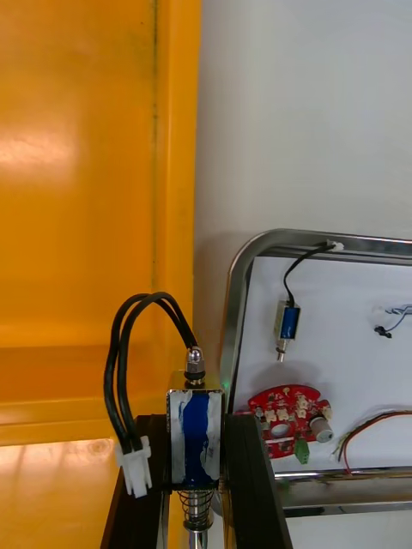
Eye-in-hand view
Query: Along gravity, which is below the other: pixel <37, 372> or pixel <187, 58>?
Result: pixel <37, 372>
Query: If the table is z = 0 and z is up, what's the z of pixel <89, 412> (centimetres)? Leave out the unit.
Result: 6
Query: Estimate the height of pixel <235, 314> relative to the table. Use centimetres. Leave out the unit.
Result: 3
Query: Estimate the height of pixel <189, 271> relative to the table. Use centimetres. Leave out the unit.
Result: 7
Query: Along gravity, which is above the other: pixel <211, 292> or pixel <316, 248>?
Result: pixel <316, 248>
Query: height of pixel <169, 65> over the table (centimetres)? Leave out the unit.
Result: 7
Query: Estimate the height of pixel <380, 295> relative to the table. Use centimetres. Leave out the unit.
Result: 0
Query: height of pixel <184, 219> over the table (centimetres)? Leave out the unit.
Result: 7
